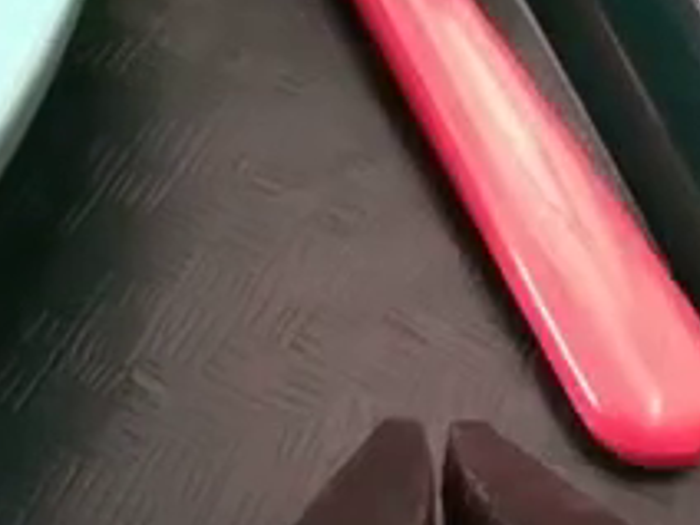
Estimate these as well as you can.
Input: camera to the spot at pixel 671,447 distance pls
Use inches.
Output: 4.8
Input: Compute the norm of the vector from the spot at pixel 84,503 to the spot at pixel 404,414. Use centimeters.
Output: 4.0
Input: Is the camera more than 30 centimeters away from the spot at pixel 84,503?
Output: no
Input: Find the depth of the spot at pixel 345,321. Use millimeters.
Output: 138
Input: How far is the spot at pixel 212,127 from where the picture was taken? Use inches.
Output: 5.9
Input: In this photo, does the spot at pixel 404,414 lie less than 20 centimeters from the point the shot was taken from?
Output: yes
